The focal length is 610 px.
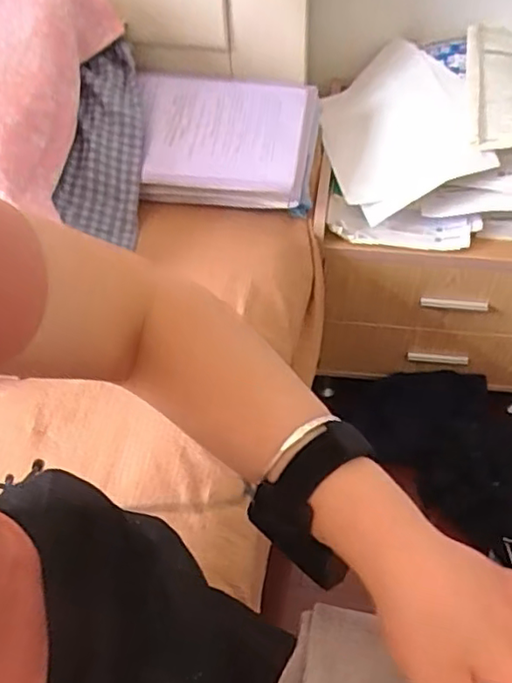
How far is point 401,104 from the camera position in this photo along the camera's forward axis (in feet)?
3.46

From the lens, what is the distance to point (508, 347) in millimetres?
1119

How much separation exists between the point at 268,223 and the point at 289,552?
690mm

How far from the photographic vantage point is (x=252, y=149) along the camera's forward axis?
3.307ft

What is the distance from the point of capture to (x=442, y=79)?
3.510 ft

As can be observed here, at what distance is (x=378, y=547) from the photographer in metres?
0.29

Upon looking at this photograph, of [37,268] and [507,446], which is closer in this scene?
[37,268]

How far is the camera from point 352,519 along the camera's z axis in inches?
11.58

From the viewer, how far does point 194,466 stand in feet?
2.25

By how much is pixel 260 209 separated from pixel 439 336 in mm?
421

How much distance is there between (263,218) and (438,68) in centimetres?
42.5

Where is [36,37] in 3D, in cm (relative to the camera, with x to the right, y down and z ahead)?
(-28.5, -39.1, 86.6)

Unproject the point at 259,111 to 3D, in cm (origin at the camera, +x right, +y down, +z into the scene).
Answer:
(0.9, -35.9, 101.9)

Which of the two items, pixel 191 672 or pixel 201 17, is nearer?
pixel 191 672

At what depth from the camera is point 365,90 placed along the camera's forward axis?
1.12 m

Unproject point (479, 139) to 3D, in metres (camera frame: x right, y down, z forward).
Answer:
(0.350, -0.310, 0.976)

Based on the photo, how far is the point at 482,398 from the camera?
3.918ft

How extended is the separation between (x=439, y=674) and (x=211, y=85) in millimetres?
947

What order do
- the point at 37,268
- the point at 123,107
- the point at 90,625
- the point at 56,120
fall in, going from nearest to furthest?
the point at 37,268 < the point at 90,625 < the point at 56,120 < the point at 123,107

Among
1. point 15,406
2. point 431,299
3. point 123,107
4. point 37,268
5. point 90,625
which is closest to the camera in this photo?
point 37,268

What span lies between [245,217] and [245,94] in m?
0.20

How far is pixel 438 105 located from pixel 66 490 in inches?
34.46

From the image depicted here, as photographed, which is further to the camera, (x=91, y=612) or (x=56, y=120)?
(x=56, y=120)
